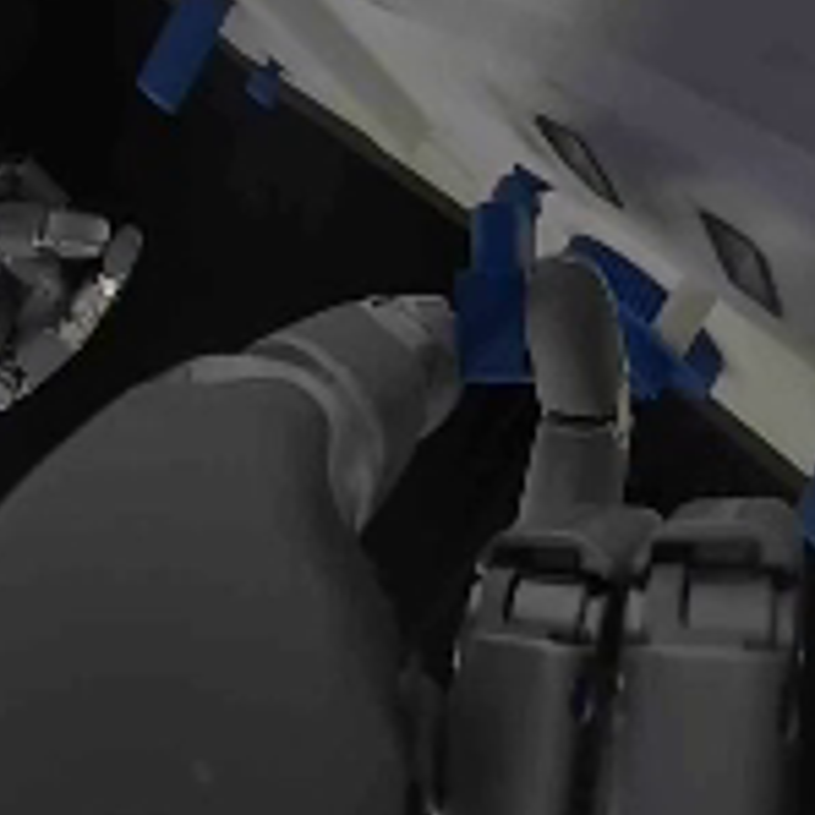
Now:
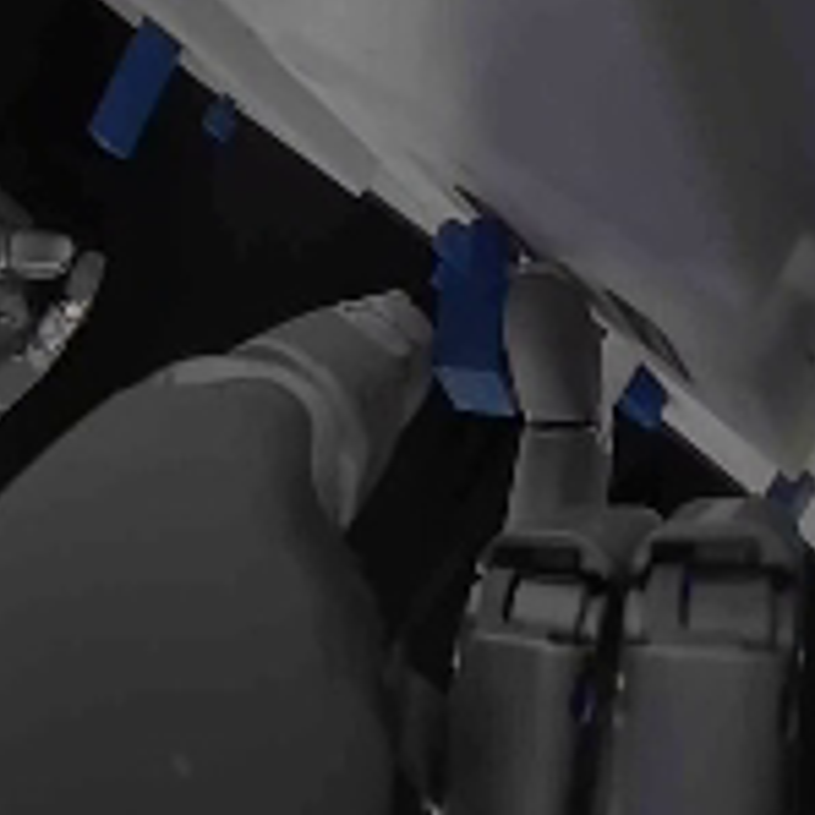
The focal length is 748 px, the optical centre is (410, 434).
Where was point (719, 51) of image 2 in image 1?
out of view
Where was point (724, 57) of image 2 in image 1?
out of view
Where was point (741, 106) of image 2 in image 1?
out of view
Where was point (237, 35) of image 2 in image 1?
out of view
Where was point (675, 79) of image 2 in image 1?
out of view
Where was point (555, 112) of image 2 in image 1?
out of view
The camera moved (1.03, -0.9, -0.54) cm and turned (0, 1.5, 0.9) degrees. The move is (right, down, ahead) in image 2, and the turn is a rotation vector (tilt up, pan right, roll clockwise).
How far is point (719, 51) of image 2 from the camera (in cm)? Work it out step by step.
Match in image 1: out of view, so can't triangulate
Depth: about 4.2 cm
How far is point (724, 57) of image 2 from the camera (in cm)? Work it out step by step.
Match in image 1: out of view, so can't triangulate
Depth: about 4.2 cm
